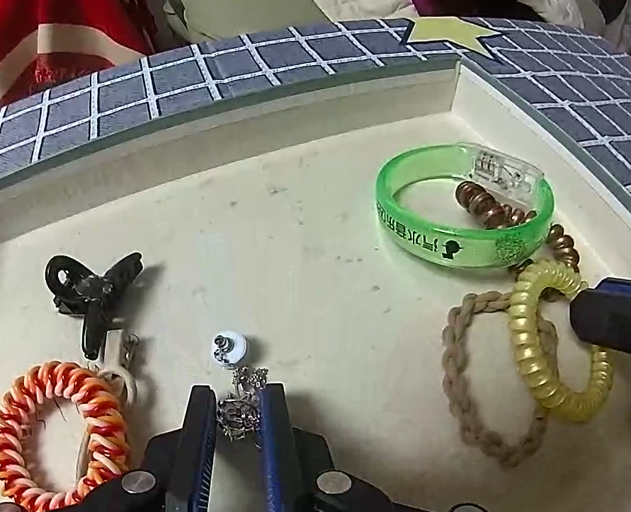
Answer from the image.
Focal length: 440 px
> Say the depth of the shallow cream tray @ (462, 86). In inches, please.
9.1 inches
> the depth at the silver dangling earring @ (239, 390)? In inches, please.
5.1 inches
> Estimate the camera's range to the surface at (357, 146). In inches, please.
8.5 inches
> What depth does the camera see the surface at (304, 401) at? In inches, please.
5.1 inches
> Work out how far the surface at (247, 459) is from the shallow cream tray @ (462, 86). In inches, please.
8.7 inches
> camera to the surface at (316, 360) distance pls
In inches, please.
5.5 inches
